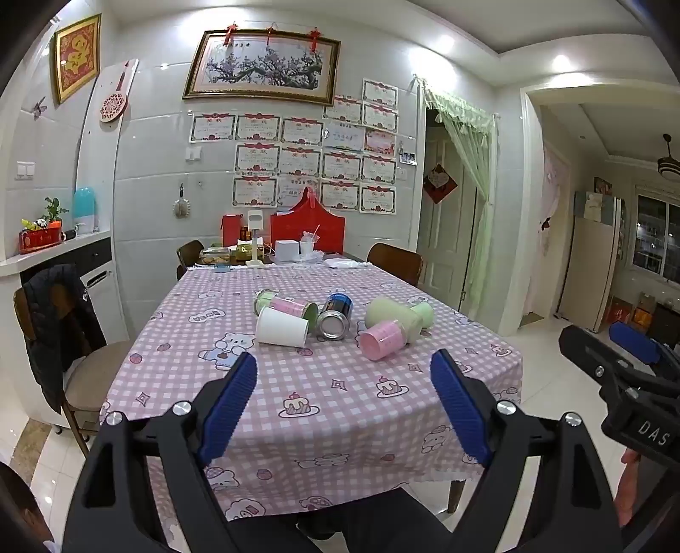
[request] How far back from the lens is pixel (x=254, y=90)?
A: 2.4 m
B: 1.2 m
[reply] B
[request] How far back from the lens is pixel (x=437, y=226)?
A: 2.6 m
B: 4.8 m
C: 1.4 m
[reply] A
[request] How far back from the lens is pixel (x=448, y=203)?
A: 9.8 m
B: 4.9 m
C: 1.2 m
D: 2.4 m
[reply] D
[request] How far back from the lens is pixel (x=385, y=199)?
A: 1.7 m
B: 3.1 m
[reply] A
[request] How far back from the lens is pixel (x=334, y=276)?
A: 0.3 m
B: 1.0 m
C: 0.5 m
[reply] B
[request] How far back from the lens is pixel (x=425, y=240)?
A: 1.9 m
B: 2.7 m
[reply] B
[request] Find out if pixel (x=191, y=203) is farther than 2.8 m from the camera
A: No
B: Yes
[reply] A
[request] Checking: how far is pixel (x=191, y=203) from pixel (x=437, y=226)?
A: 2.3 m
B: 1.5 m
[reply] A
